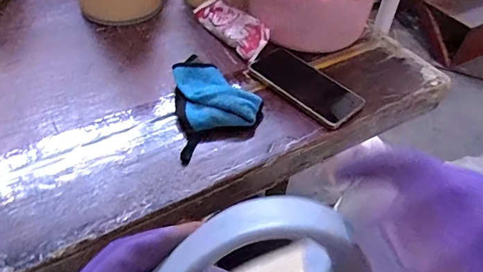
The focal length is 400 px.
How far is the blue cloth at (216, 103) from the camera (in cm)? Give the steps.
Edge pixels: (189, 57), (188, 163)
Physical span: about 14.2 cm
Apparent span = sqrt((189 - 188)^2 + (163 - 57)^2) = 106 px
Depth = focal length * physical span / apparent span = 400 * 14.2 / 106 = 53.6 cm
